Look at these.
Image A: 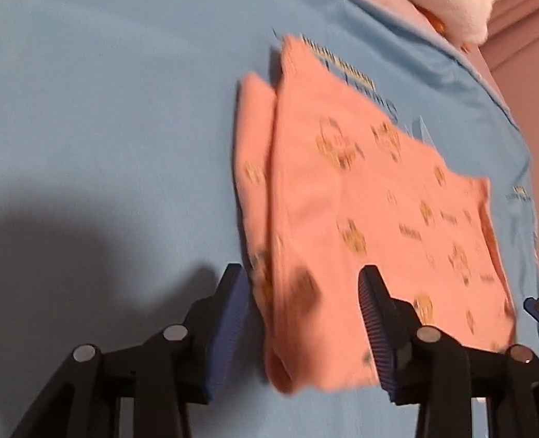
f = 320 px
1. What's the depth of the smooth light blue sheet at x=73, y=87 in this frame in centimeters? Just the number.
14.2
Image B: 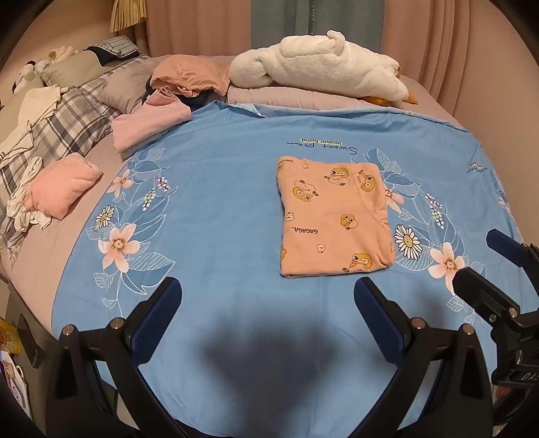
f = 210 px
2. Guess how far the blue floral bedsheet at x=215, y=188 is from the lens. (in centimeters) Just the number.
38.1
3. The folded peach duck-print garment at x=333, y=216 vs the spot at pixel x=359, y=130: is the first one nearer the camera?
yes
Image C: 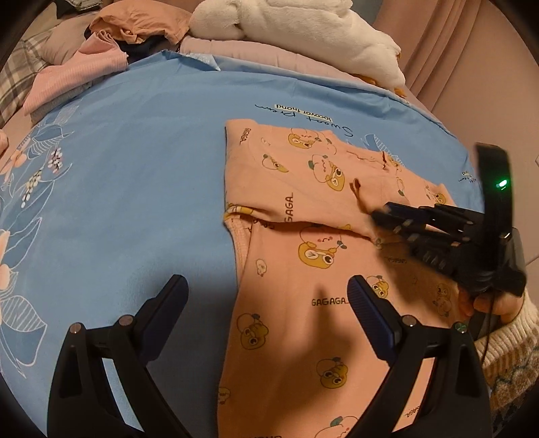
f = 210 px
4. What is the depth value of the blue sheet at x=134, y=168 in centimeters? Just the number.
16.5
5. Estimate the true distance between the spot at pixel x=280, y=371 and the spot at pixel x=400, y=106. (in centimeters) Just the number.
57.7
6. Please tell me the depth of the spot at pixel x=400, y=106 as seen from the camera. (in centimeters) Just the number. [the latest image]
39.0
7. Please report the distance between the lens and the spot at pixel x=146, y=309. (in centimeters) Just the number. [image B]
7.4
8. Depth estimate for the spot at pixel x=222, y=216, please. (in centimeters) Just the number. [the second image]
33.6
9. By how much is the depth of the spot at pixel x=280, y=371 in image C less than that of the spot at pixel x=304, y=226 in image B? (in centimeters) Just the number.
18.1
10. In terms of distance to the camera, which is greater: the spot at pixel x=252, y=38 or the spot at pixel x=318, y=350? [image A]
spot at pixel x=252, y=38
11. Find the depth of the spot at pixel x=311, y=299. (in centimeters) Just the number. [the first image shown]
16.0
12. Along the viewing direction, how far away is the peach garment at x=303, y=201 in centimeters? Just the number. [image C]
17.0
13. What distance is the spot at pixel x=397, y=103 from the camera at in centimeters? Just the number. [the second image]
55.4
